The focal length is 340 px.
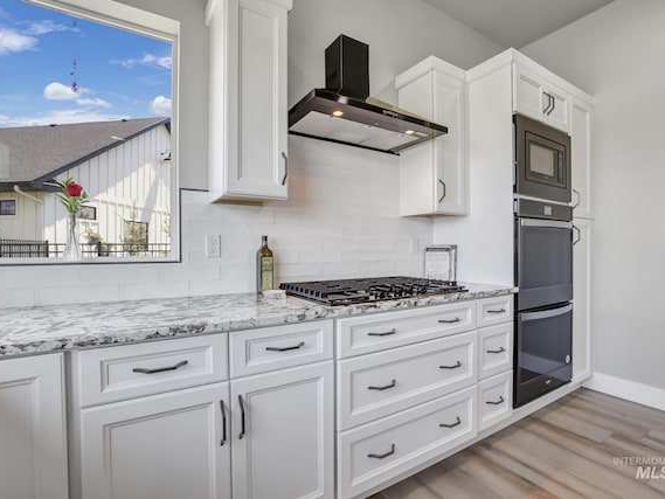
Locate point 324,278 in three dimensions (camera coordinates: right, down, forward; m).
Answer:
(-0.05, 0.18, 2.16)

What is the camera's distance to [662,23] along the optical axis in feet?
8.20

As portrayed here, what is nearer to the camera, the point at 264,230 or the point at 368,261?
the point at 264,230

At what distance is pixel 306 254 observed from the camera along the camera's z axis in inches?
82.4

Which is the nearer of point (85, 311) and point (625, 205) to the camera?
point (85, 311)

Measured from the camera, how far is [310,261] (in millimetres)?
2106

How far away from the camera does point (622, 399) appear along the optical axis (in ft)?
8.68

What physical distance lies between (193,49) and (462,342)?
207cm

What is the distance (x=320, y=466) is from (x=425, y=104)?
2.15 m

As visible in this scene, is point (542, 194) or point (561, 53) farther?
point (561, 53)

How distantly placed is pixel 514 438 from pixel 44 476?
7.52 ft

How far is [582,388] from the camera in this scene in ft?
9.37

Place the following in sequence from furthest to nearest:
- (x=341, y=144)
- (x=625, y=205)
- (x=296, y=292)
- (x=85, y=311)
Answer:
(x=625, y=205) > (x=341, y=144) > (x=296, y=292) > (x=85, y=311)

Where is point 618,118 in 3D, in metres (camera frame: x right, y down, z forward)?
(2.19, -1.00, 2.70)

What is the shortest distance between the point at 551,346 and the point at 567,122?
5.29ft

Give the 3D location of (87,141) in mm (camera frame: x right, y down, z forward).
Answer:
(-1146, -501, 1574)

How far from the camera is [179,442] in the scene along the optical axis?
1.08 m

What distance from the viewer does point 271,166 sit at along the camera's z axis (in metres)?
1.65

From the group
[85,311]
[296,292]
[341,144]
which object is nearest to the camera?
[85,311]

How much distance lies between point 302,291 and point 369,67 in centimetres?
168

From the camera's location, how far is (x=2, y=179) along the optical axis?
1415 millimetres

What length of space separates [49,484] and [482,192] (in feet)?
8.19

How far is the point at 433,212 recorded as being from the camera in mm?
2306
